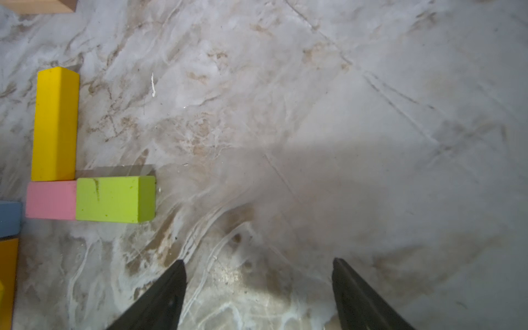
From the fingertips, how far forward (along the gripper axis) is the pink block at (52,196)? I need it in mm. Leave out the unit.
57
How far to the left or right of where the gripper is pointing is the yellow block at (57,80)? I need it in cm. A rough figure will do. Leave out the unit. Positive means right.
-17
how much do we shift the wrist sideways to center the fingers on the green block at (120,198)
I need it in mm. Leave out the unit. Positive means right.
-98
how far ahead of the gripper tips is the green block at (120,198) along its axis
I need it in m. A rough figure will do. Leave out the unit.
0.04
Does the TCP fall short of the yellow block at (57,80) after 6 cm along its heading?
Yes.
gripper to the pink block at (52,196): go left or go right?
left
